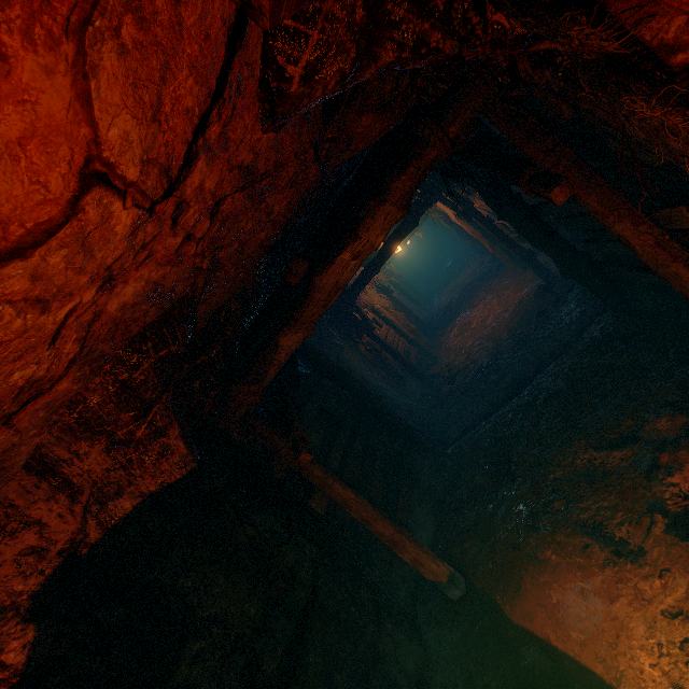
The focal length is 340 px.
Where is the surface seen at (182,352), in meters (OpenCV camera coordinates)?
(-1.50, 0.07, 3.19)

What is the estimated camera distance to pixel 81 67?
0.99 metres

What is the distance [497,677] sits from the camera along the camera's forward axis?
348 cm

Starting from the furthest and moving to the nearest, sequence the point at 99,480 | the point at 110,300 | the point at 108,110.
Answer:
the point at 99,480, the point at 110,300, the point at 108,110

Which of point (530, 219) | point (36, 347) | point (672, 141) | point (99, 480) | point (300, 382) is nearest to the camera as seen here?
point (36, 347)

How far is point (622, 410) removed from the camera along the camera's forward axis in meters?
4.37

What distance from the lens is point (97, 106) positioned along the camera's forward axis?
1101 millimetres

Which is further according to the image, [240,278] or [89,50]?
[240,278]

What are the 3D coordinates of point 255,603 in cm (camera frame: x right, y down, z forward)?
(-86, 252, 335)

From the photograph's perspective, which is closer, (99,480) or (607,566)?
(99,480)

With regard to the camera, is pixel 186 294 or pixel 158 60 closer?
pixel 158 60

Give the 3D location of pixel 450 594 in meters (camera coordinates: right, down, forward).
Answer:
(1.39, 3.29, 4.53)

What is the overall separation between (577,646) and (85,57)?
5.02 metres

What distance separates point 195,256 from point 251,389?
68.8 inches

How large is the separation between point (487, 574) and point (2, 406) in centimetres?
512

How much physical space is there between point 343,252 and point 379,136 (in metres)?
1.01

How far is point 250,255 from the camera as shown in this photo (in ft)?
10.8

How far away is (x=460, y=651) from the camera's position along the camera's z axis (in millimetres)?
4023

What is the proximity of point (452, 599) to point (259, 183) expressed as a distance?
17.6ft

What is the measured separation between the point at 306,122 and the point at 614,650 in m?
4.88

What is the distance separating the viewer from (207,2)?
4.03 ft

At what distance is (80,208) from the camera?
1221 millimetres

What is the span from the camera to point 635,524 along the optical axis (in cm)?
337
